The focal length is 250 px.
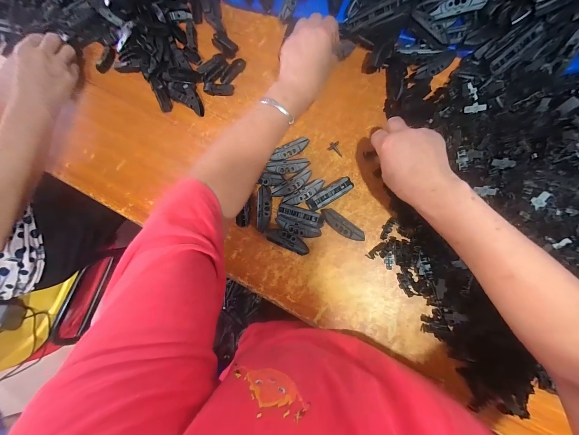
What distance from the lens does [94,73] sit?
475 millimetres

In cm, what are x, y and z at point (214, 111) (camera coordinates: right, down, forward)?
(-13.2, -18.6, 43.9)

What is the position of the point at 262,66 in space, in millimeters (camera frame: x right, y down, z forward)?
(-47, -262, 436)

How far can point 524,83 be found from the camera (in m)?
0.347

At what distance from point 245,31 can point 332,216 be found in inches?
14.67

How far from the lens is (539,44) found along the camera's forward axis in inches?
13.57

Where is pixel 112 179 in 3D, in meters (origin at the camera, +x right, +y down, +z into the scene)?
(-0.311, -0.066, 0.440)

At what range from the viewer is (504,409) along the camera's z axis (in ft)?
1.052

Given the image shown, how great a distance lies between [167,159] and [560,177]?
0.554m

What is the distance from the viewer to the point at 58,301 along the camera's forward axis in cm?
63.2

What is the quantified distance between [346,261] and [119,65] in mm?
535

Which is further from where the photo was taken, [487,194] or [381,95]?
[381,95]

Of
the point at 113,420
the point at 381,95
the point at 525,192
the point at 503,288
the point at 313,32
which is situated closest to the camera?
the point at 113,420

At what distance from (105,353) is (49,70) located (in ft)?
1.632

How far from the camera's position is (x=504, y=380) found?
327mm

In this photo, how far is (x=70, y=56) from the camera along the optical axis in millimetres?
433

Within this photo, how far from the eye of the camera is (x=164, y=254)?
213mm

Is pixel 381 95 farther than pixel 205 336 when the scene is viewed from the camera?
Yes

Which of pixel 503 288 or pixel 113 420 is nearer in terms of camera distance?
pixel 113 420

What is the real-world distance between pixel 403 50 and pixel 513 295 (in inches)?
13.82

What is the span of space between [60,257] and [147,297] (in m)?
0.591

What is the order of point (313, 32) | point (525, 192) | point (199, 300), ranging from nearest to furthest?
point (199, 300), point (525, 192), point (313, 32)

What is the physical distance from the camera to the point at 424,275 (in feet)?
1.142
